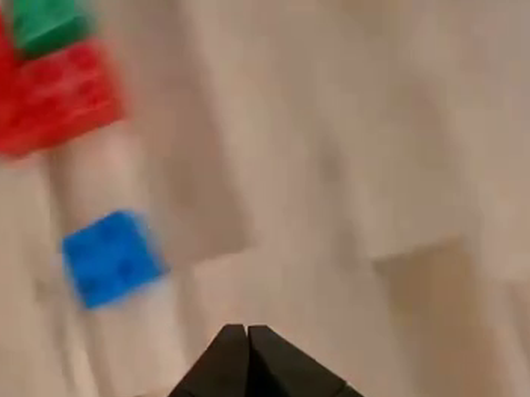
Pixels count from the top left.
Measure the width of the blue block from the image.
Approx. 3.9 cm.

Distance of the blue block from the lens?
Approx. 20.6 cm.

